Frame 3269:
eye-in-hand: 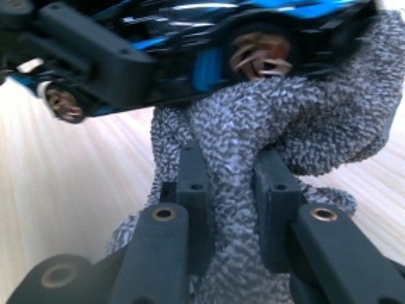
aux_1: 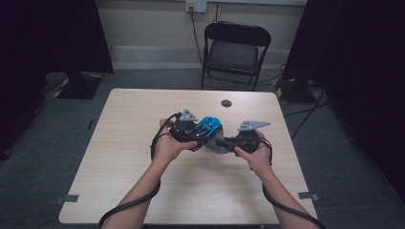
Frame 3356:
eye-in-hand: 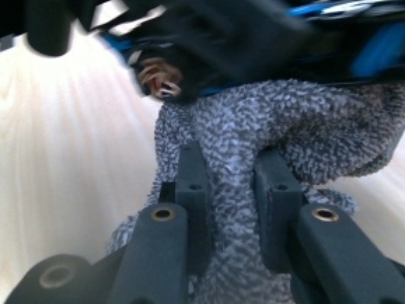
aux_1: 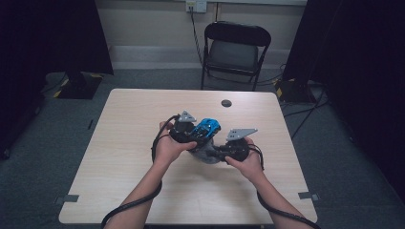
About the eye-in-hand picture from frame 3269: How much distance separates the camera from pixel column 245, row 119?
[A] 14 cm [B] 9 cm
[B]
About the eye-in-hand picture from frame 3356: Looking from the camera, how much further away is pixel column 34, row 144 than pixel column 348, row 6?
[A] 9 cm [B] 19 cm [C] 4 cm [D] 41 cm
[B]
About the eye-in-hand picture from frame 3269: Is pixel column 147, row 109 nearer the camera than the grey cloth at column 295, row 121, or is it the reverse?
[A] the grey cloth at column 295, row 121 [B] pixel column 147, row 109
[A]
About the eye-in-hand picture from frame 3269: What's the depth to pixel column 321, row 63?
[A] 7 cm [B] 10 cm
[B]
